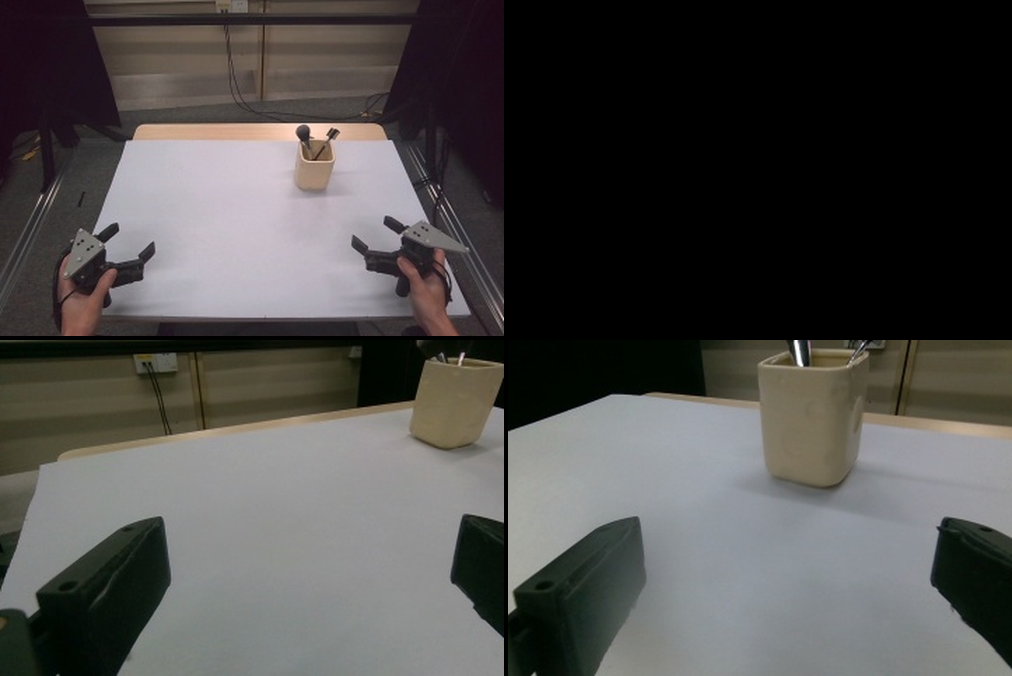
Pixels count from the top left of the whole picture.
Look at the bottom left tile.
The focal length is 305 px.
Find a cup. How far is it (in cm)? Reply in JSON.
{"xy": [455, 402], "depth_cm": 39.3}
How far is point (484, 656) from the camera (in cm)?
17.9
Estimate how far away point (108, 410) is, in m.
1.30
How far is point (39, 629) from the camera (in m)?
0.06
